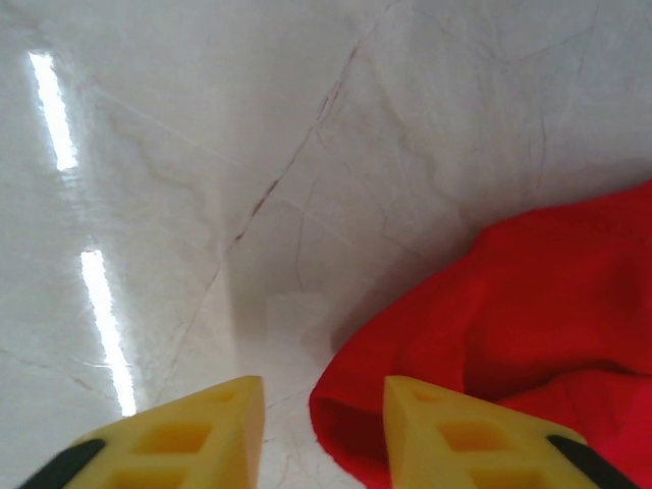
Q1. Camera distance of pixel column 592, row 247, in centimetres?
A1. Pixel column 592, row 247 sits about 9.2 cm away.

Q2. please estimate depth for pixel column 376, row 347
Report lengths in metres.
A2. The camera is 0.096 m from pixel column 376, row 347.

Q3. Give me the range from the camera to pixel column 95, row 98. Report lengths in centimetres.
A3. I'd say 7.8 cm.

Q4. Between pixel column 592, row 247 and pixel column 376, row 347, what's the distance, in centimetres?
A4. About 5.5 cm, straight-line.

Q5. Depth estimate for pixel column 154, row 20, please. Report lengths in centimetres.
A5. Roughly 7.3 cm from the viewpoint.

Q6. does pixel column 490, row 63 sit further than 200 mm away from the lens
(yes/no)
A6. no

